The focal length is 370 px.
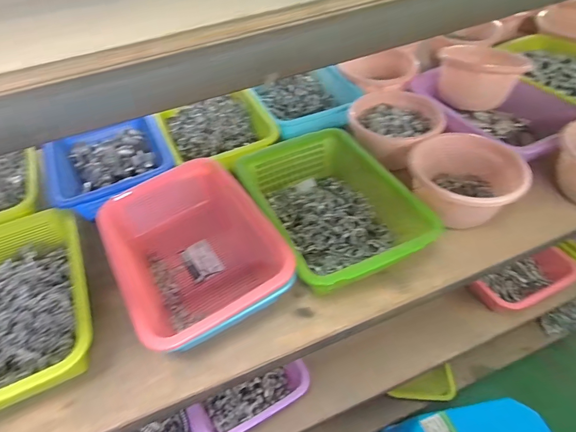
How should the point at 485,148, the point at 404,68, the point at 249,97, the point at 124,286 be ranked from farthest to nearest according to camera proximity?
1. the point at 404,68
2. the point at 249,97
3. the point at 485,148
4. the point at 124,286

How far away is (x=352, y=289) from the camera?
52.1 cm

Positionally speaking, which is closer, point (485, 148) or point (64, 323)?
point (64, 323)

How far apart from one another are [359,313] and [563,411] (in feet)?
4.374

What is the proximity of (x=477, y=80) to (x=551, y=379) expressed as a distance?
46.21 inches

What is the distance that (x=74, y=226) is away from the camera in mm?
506

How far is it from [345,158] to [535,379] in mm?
1235

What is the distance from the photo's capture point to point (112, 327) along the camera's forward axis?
0.460 meters

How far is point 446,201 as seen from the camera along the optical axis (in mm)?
523

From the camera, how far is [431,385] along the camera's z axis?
1132mm

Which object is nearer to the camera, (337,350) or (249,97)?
(249,97)

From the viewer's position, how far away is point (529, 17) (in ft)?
2.978

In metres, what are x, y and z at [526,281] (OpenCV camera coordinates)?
(0.557, 0.155, 0.936)

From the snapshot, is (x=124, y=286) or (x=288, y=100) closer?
(x=124, y=286)

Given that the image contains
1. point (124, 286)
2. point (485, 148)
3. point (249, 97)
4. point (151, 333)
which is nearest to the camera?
point (151, 333)

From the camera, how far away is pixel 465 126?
25.61 inches

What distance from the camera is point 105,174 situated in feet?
2.058

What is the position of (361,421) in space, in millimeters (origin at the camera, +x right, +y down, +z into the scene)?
(203, 575, 1066)

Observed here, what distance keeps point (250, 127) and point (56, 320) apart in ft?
1.461

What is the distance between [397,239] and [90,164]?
21.07 inches

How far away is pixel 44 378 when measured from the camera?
0.369 m

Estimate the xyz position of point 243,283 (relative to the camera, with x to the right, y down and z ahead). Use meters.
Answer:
(-0.061, 0.090, 0.496)

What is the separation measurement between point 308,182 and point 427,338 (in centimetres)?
47.2
